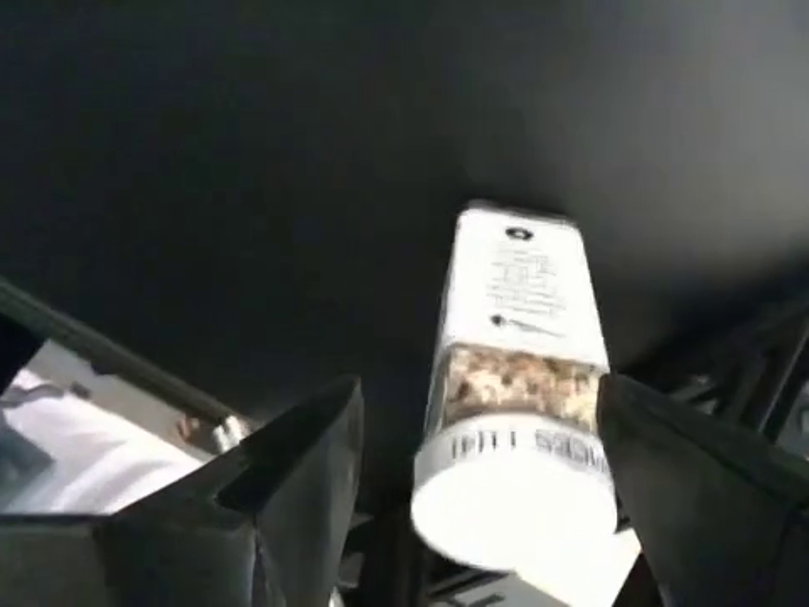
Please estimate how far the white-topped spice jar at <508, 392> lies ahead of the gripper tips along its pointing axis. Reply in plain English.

Counting only the direction the gripper points, the white-topped spice jar at <508, 392> is ahead of the jaw tips by 21 millimetres.

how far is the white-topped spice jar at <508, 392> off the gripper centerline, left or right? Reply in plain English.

Relative to the jaws, the side-to-side position of the white-topped spice jar at <508, 392> is 7 millimetres right.

